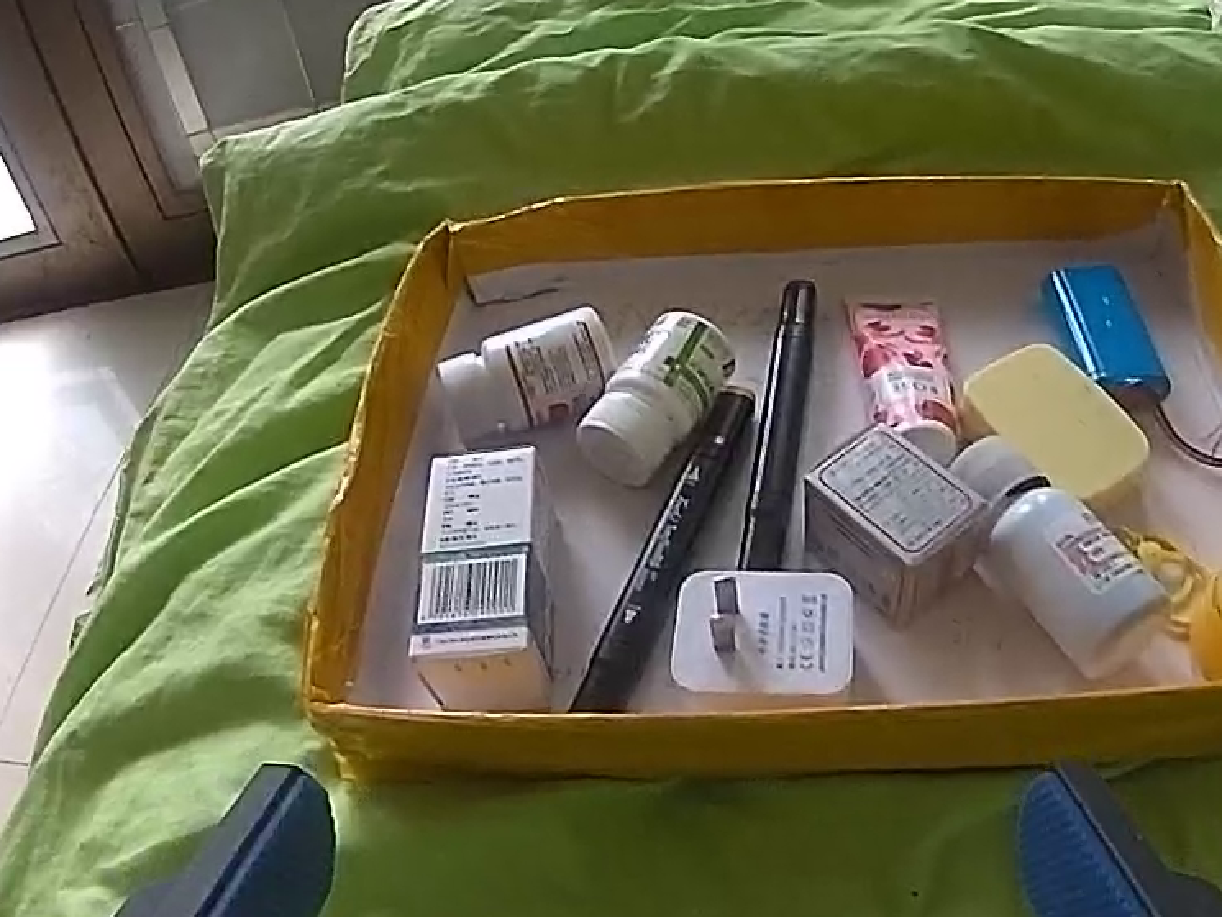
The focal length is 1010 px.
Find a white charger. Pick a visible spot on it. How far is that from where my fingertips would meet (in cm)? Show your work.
Where the fingertips would meet: pixel (674, 767), depth ≈ 13.1 cm
White charger: pixel (763, 632), depth ≈ 27.4 cm
Forward = object depth - fingertip depth = 27.4 - 13.1 = 14.3 cm
Right of the fingertips ≈ 2.4 cm
Down from the fingertips ≈ 0.0 cm
Total distance = √(forward² + right² + down²) = √(14.3² + 2.4² + 0.0²) = 14.5 cm
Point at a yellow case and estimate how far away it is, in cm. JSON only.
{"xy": [1057, 419], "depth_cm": 31.6}
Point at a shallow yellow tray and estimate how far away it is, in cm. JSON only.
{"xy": [820, 743], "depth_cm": 25.0}
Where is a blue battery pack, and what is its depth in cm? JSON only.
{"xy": [1109, 320], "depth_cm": 34.7}
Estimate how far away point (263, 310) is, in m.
0.419
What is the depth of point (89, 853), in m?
0.263
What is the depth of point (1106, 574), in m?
0.261
